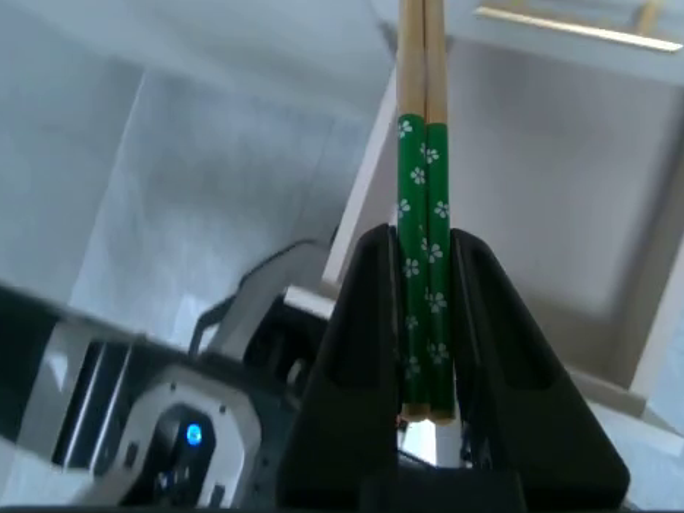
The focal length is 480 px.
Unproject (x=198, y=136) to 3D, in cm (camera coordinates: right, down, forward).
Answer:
(-35.0, -29.4, 121.0)

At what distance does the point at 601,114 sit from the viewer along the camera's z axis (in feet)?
1.87

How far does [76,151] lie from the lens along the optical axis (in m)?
1.19

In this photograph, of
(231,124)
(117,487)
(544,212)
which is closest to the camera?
(117,487)

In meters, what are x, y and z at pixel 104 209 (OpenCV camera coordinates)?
(-0.614, -0.122, 1.306)

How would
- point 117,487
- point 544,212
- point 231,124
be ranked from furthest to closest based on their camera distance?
point 231,124 > point 544,212 > point 117,487

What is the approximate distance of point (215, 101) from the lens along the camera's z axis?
1201mm

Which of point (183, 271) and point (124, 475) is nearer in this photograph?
point (124, 475)

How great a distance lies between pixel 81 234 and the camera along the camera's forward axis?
4.199ft

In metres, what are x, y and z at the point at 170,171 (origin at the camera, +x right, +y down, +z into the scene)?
(-0.425, -0.212, 1.237)

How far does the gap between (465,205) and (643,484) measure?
65.0 centimetres

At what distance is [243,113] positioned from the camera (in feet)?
3.84

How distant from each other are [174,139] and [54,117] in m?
0.25

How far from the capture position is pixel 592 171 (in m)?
0.57

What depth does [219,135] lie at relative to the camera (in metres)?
1.19

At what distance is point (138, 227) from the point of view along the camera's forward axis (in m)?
1.27

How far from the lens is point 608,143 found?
56.4cm

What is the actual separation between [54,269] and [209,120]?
534 millimetres

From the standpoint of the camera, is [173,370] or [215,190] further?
[215,190]

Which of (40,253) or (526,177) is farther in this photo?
(40,253)

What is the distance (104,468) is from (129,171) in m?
0.97

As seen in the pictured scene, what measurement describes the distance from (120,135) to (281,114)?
43.9 cm

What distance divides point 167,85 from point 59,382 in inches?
38.74
